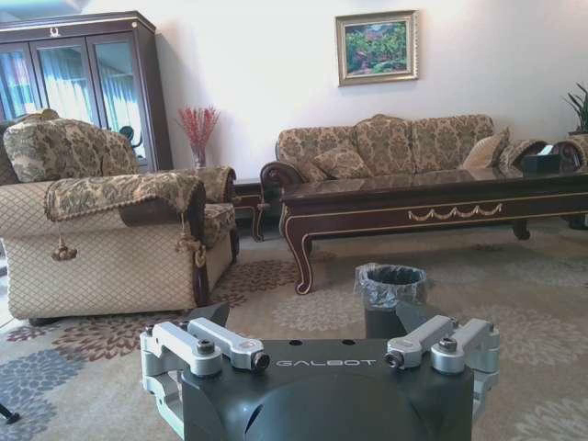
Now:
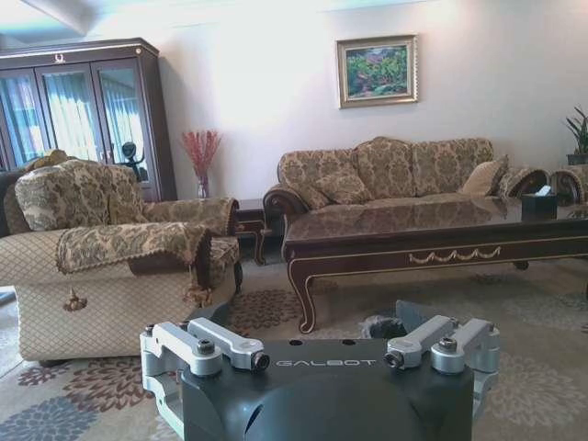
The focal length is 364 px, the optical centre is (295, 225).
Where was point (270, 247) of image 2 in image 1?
[268, 226]
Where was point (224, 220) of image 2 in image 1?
[220, 187]
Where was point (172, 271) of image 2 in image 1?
[164, 221]
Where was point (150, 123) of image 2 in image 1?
[146, 101]
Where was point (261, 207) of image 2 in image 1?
[258, 181]
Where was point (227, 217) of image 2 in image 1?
[223, 184]
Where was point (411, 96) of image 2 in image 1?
[410, 73]
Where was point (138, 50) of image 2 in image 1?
[134, 24]
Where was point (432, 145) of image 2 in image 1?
[432, 122]
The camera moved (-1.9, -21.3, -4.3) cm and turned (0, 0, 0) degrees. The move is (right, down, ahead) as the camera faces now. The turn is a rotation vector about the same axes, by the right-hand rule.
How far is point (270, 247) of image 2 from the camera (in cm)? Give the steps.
Match in image 1: (268, 226)
Lens distortion: small
Corrected for the turn = (268, 226) rotated by (0, 0, 0) degrees = (268, 226)
Disparity in y = 226 - 247 = -21 px
Pixels from centre = 226 - 225 = 1 px
Depth = (focal length * move down - pixels from centre * move ahead) / disparity = (364 * (-21.3) - 1 * (-4.3)) / (-21) = (-7753.2 - (-4.3)) / (-21) = -7748.9 / (-21) = 369.0 cm
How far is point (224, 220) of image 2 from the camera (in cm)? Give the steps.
Match in image 1: (220, 187)
Lens distortion: small
Corrected for the turn = (220, 187) rotated by (0, 0, 0) degrees = (220, 187)
Disparity in y = 187 - 220 = -33 px
Pixels from centre = 187 - 225 = -38 px
Depth = (focal length * move down - pixels from centre * move ahead) / disparity = (364 * (-21.3) - (-38) * (-4.3)) / (-33) = (-7753.2 - 163.4) / (-33) = -7916.6 / (-33) = 239.9 cm
